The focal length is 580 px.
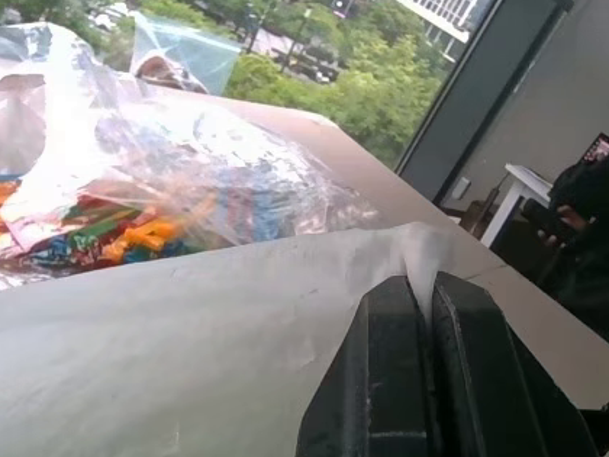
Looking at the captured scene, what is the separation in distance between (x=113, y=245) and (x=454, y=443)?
29.9cm

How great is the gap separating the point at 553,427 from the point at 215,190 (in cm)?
37.0

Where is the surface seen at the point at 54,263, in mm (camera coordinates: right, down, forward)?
(-129, 19, 313)

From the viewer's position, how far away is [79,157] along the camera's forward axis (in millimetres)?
361

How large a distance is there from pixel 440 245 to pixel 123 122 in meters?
0.35

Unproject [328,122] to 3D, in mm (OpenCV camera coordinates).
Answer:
(40, -168, 932)

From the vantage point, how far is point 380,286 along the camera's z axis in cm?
8.7

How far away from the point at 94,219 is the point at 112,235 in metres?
0.01

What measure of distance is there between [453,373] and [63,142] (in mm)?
346

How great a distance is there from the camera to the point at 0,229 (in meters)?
0.31

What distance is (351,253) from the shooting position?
10.4 centimetres

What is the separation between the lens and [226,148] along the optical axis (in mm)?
490

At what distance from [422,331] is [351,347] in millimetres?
10

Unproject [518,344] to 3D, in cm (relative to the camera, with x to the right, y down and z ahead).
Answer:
(2.7, 1.4, 6.8)

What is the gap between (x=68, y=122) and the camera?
0.38 meters

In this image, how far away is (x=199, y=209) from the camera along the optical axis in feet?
1.25

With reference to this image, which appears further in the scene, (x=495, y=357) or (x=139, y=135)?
(x=139, y=135)

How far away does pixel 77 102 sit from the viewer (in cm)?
39.4

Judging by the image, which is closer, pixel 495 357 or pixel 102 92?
pixel 495 357

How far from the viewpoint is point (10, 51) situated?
1.310ft
